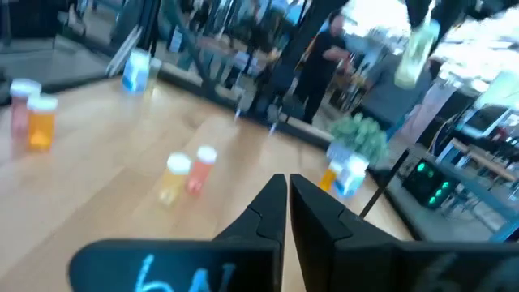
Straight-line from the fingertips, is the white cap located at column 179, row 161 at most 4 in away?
No.

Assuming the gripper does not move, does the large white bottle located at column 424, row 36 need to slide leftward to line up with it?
Yes.

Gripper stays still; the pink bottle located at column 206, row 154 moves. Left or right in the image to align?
Right.

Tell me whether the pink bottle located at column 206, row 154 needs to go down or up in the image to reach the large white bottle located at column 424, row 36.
Up.

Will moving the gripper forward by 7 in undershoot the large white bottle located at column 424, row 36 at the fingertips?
Yes.

